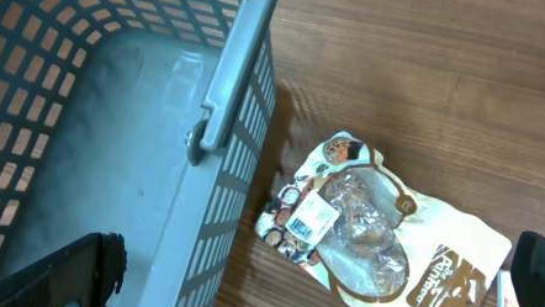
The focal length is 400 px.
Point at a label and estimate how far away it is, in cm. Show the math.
Position in the image: (315, 216)
Edge pixels: (298, 237), (326, 202)
Size in the image = √((326 − 298)² + (237 − 202)²) = 45 px
Physical size ≈ 4.7 cm
Depth = focal length × physical size ÷ size in the image = 400 × 4.7 ÷ 45 = 41.8 cm
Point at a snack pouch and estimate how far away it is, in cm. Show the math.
Position in the image: (405, 255)
Edge pixels: (344, 301), (417, 192)
Size in the image = √((417 − 344)² + (301 − 192)²) = 131 px
Physical size ≈ 13.6 cm
Depth = focal length × physical size ÷ size in the image = 400 × 13.6 ÷ 131 = 41.5 cm
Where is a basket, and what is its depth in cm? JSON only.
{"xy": [81, 141], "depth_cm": 45.9}
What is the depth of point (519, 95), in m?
0.47
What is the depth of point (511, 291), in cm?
39.7
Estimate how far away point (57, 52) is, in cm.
42.6
